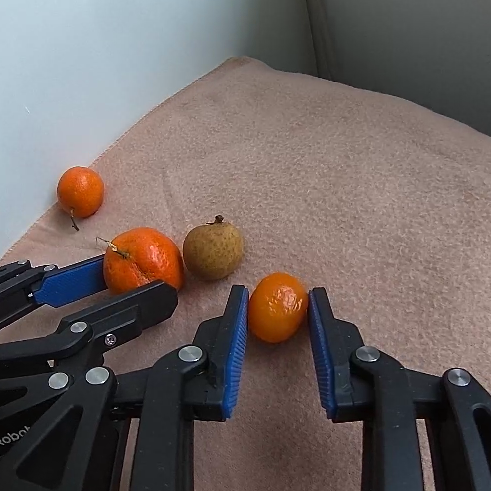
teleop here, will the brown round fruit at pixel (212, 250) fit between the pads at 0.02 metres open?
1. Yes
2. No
2
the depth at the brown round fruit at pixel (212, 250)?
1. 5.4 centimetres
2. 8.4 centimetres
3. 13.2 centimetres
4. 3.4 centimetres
3
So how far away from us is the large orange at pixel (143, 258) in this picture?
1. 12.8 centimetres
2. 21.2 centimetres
1
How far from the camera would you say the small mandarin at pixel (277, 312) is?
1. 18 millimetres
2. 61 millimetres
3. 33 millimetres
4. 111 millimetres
4
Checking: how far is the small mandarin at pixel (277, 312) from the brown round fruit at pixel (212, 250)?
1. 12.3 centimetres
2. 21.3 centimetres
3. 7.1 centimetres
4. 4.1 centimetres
4
